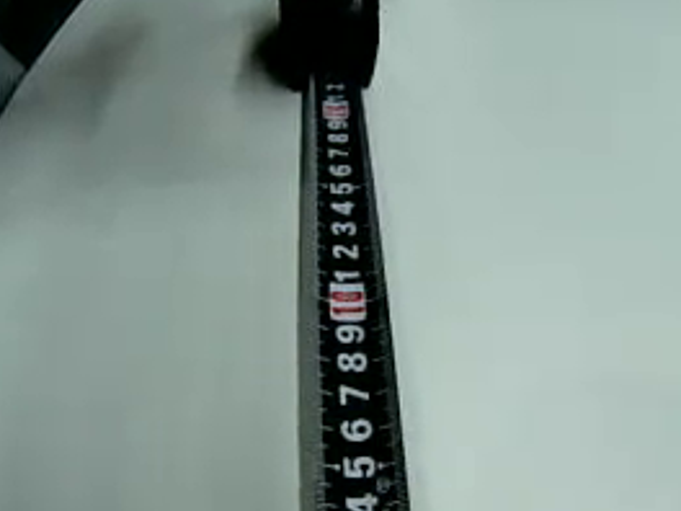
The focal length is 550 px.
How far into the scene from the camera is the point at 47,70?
0.974 feet

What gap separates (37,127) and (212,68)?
0.320 ft

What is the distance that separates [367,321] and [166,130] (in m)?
0.143

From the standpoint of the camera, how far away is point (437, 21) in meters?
0.293

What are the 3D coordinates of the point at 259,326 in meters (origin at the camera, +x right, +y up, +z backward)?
(-0.025, -0.022, -0.169)

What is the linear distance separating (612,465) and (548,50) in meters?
0.230

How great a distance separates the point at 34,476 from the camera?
13.8 centimetres

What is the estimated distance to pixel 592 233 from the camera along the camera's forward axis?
0.190 m

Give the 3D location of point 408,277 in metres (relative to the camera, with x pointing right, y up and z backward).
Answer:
(0.022, -0.007, -0.178)

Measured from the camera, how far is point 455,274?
17.9 cm

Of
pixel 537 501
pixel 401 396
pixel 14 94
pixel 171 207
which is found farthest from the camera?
pixel 14 94

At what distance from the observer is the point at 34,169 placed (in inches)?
9.12

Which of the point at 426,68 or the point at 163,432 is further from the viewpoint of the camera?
the point at 426,68

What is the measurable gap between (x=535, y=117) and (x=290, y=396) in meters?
0.168

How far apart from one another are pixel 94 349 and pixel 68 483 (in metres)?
0.046

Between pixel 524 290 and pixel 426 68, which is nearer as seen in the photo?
pixel 524 290

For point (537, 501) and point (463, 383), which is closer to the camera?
point (537, 501)

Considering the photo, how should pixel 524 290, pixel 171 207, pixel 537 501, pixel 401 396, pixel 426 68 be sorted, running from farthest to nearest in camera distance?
1. pixel 426 68
2. pixel 171 207
3. pixel 524 290
4. pixel 401 396
5. pixel 537 501

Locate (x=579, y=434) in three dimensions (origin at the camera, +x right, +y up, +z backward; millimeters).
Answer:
(69, -50, -142)

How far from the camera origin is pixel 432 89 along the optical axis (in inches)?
9.75

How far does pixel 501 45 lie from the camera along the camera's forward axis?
0.911 feet

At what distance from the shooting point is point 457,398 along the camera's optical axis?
15.1 cm

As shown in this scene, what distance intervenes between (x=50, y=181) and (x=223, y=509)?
0.170 metres
